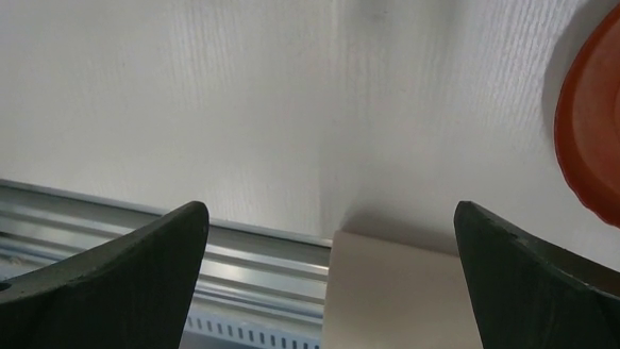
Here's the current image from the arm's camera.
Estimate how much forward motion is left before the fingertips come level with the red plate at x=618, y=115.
0.078 m or so.
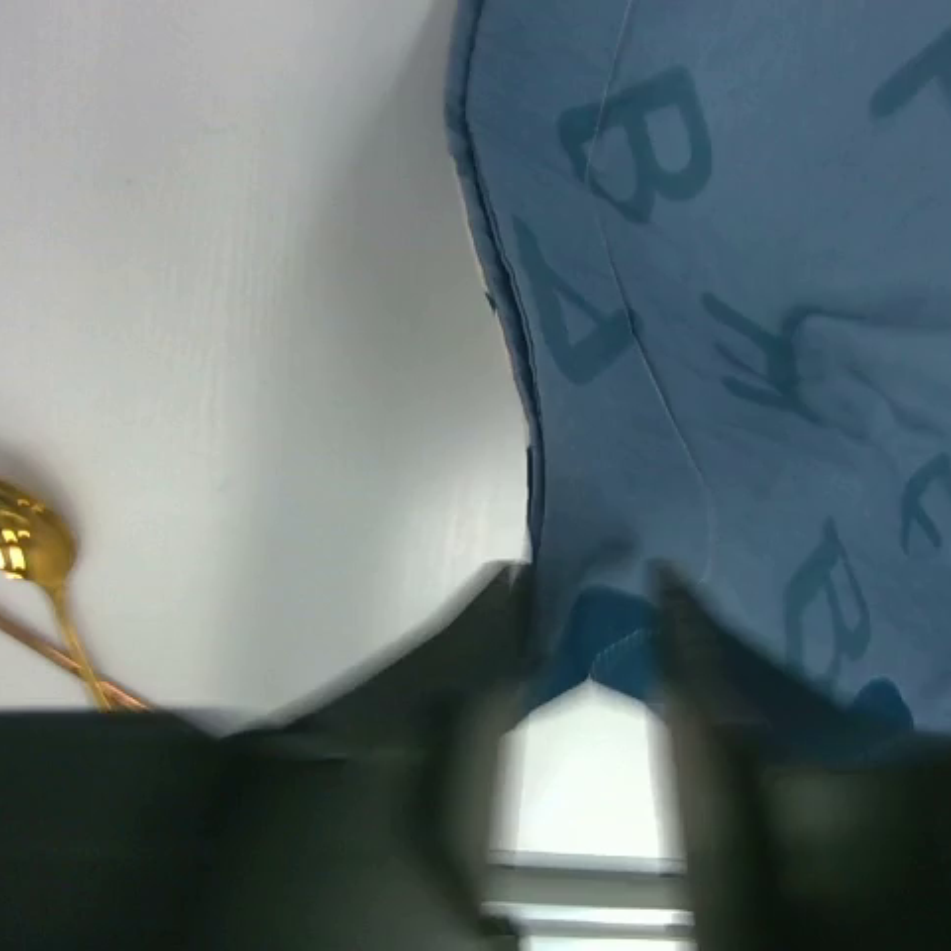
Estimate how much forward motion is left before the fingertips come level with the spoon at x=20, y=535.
0.079 m or so.
